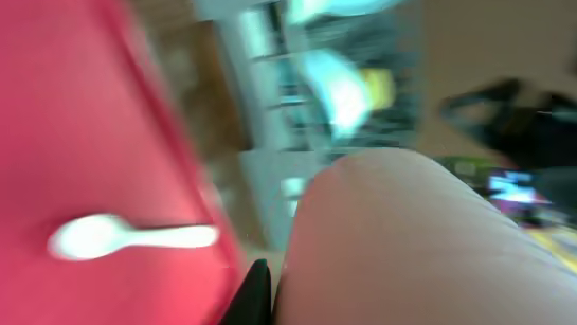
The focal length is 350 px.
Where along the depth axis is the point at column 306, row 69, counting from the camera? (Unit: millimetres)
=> about 336 mm
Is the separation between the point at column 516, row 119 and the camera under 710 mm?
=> yes
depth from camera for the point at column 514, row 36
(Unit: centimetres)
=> about 65.0 cm
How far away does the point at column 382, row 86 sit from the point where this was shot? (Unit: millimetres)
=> about 472 mm
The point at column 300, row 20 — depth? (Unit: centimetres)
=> about 32.2 cm
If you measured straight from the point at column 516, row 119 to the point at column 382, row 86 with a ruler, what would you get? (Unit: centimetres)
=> about 19.9 cm
